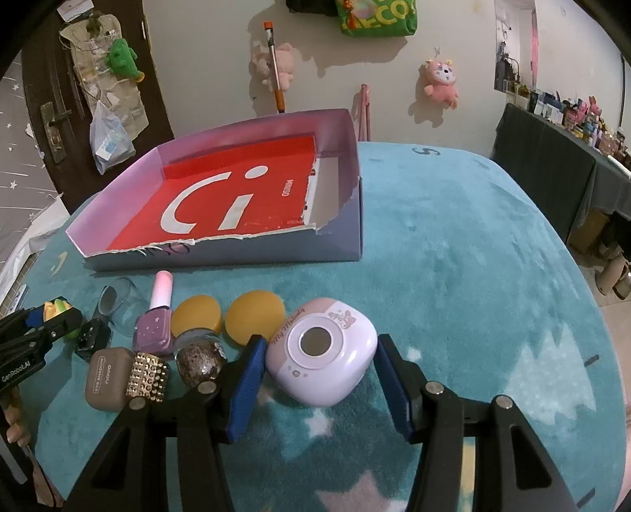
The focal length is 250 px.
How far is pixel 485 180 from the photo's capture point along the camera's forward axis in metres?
0.266

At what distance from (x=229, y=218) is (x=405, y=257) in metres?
0.174

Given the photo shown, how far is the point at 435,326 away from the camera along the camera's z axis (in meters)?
0.137

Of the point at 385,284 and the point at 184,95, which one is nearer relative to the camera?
the point at 385,284

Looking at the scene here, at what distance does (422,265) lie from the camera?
174mm

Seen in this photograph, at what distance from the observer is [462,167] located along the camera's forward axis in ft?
0.962

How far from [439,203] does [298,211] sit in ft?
0.468

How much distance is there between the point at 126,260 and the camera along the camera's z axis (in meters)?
0.186

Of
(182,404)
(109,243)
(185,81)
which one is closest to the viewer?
(182,404)

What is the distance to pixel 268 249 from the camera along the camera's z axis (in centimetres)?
17.2

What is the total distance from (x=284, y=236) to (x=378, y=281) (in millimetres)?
71

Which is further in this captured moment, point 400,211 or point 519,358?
point 400,211

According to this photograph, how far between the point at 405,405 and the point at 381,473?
0.193ft

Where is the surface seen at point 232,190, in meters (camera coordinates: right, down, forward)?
(-0.103, -0.083, 0.292)

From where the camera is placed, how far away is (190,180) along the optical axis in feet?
1.116

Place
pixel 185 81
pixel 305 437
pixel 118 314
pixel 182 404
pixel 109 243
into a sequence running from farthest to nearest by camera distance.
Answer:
pixel 185 81, pixel 109 243, pixel 118 314, pixel 305 437, pixel 182 404

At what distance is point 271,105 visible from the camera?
3.534 ft

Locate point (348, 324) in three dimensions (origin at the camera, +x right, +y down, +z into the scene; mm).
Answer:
(15, 30, 107)

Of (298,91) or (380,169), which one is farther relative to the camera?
(298,91)

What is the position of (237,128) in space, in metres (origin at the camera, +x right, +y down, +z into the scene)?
(-0.112, -0.186, 0.315)

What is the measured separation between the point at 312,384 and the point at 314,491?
0.197 feet

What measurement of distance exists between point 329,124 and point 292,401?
1.057 ft

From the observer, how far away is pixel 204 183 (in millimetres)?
323
